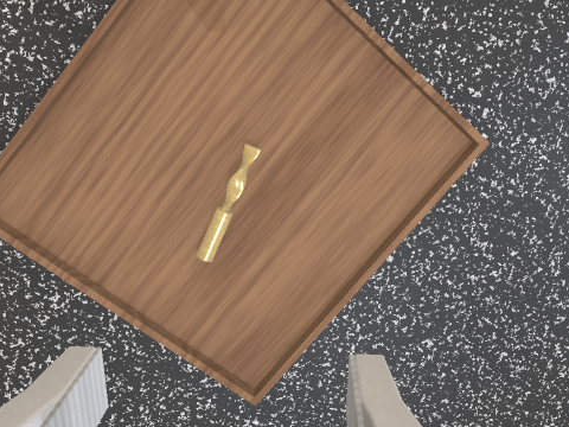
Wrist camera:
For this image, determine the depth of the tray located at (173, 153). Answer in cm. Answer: 34.5
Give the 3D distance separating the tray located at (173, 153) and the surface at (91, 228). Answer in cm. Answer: 7.7
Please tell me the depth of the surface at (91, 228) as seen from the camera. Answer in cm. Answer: 35.2
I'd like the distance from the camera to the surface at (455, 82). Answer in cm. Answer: 35.4
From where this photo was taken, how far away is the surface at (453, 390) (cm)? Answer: 41.8
